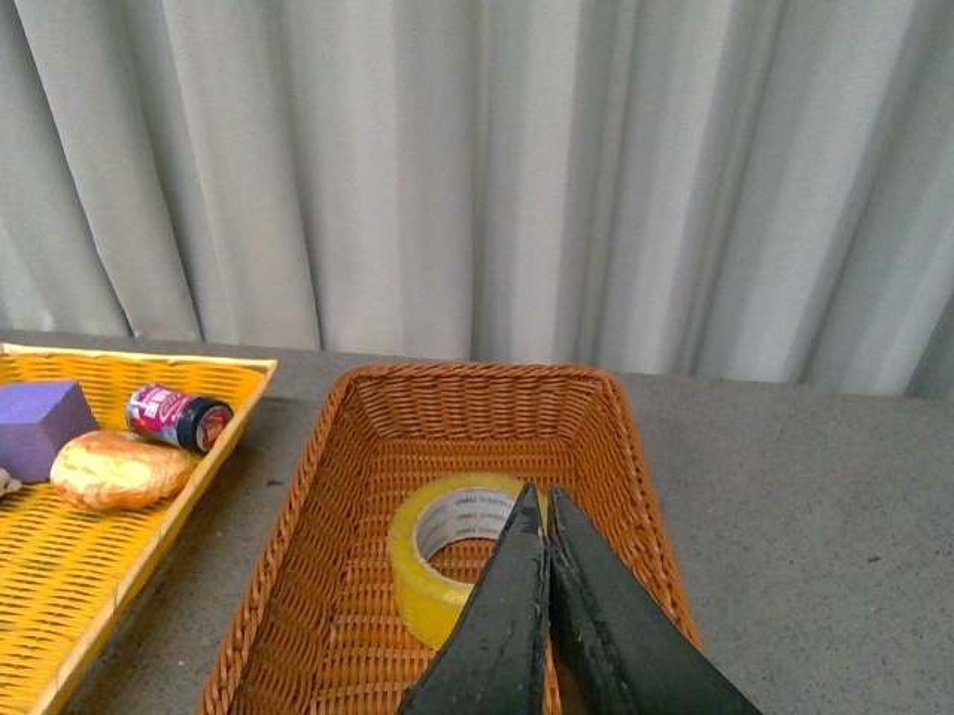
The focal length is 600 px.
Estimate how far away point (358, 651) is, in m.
0.36
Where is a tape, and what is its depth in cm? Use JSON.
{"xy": [468, 505], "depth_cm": 41.3}
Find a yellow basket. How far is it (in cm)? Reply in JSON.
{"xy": [75, 565], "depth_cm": 41.5}
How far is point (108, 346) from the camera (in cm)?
69.3
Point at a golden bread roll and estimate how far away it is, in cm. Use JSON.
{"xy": [105, 469], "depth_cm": 43.1}
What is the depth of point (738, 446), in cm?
56.1
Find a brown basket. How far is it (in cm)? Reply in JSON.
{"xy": [319, 641], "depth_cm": 35.7}
